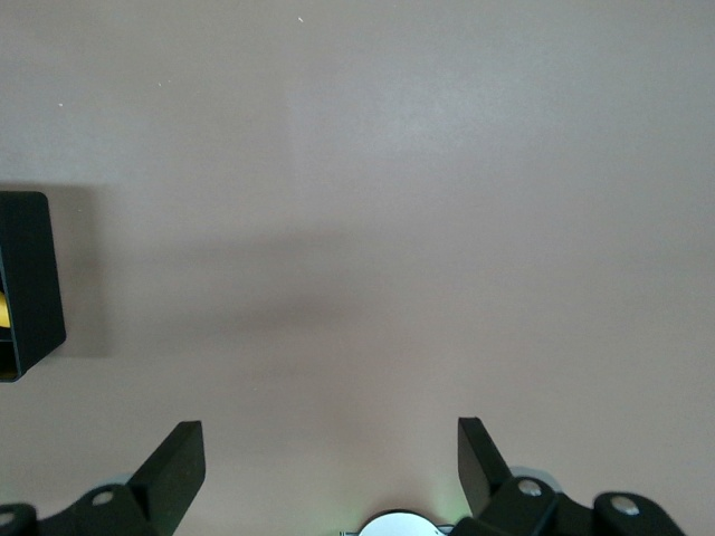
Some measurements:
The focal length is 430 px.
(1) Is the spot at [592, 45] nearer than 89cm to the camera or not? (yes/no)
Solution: Yes
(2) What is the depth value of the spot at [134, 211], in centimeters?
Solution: 59.4cm
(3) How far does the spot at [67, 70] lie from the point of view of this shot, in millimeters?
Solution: 553mm
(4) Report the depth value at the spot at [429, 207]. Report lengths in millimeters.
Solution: 588mm
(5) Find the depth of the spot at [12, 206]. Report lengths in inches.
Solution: 20.2in
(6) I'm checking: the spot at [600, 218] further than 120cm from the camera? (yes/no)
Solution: No
